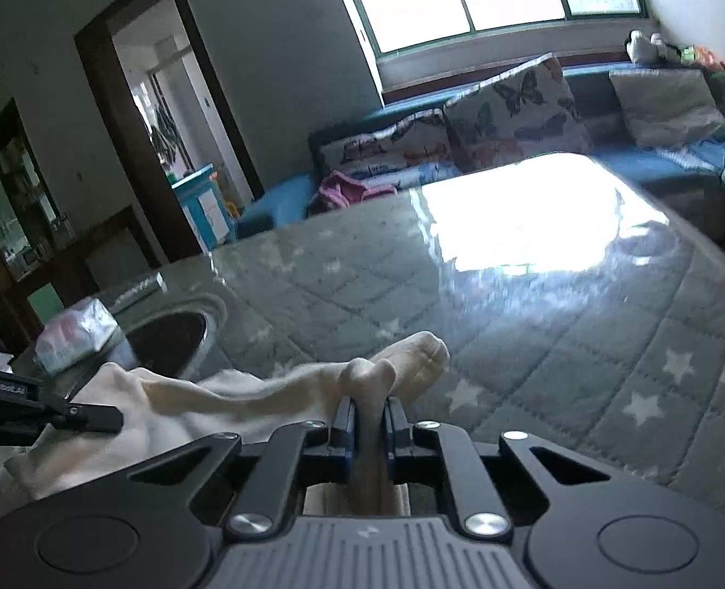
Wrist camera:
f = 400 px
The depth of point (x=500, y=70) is 1.94 meters.
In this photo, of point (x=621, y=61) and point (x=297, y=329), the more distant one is point (x=621, y=61).
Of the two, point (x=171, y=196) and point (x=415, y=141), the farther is point (x=171, y=196).
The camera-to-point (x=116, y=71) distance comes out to 1.94 meters.
